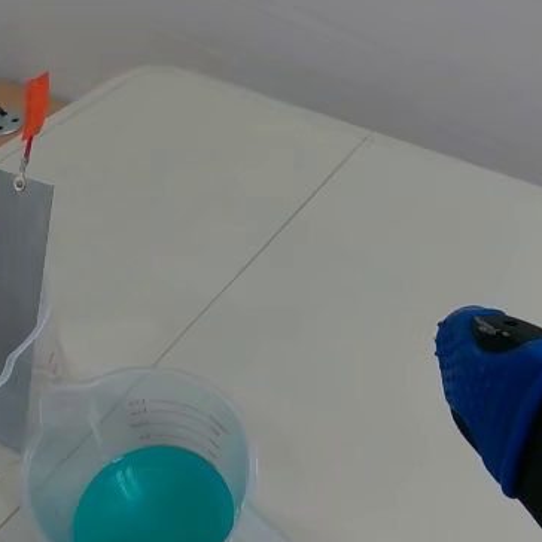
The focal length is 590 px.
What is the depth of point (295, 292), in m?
0.425
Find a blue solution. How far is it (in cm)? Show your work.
Location: (152, 509)
Endpoints: (72, 536), (224, 485)
Size in pixels = sqrt((224 - 72)^2 + (536 - 485)^2) = 160 px
Actual size: about 7.8 cm
Depth = focal length * actual size / size in pixels = 590 * 7.8 / 160 = 28.8 cm
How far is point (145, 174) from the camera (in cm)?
50.7
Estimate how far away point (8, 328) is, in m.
0.304
